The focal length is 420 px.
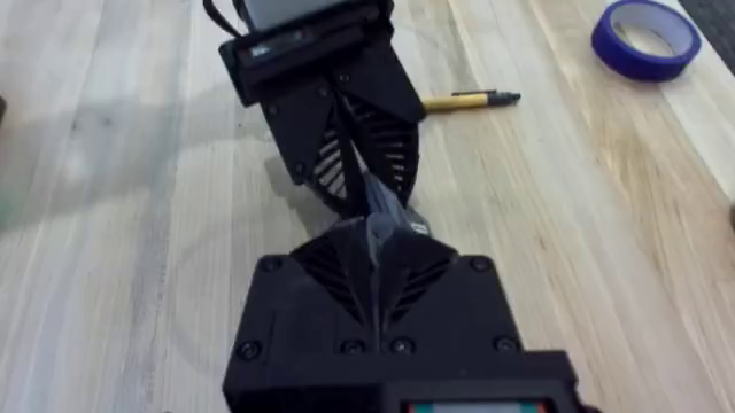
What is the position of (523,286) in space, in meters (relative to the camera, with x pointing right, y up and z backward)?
(0.111, -0.063, -0.309)

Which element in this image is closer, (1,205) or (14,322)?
(14,322)

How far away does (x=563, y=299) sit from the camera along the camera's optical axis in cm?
30.6

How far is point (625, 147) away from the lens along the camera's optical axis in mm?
377

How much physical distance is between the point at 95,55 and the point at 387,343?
1.422 ft

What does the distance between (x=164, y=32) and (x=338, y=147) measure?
0.29 meters

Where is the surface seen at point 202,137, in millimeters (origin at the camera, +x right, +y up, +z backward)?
(-147, 55, -363)

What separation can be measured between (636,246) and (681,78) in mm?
213

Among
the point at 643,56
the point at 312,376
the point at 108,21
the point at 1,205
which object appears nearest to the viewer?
the point at 312,376

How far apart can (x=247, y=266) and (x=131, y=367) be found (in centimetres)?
9.5

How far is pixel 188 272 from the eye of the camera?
0.995 feet

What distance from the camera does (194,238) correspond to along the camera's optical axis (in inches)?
12.46

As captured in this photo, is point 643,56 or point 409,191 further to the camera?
point 643,56

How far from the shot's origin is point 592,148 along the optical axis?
37.5cm

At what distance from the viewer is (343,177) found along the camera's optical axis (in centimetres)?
24.7

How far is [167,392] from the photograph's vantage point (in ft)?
0.87

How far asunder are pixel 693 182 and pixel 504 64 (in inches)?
7.78

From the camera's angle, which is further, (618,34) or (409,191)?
(618,34)

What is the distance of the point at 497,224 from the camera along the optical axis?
1.095 feet

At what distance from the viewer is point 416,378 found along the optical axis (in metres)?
0.10

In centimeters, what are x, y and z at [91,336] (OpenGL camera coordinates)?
(-18.7, -9.1, -27.9)

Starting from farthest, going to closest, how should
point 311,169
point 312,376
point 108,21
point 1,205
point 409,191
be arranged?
point 108,21 > point 1,205 > point 409,191 > point 311,169 > point 312,376

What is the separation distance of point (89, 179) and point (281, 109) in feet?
0.68
